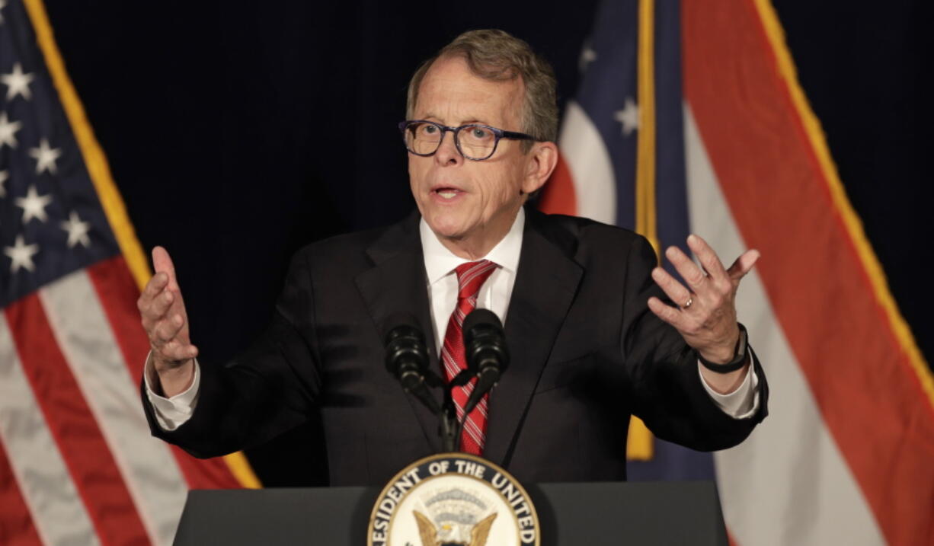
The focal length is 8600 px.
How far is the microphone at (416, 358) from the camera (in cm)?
1014.6
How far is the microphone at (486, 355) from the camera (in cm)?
1014.0
